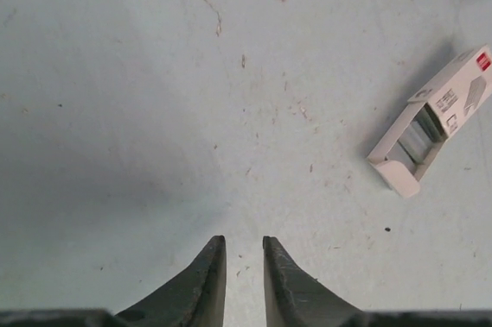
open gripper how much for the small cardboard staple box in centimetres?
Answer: 3.2 cm
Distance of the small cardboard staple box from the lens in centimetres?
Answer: 20.3 cm
